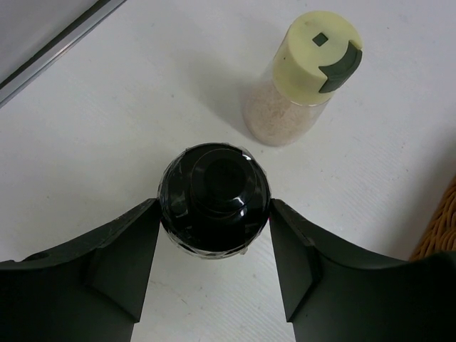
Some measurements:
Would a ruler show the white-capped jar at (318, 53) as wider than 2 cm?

Yes.

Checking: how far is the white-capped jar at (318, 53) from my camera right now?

The depth is 16.1 cm.

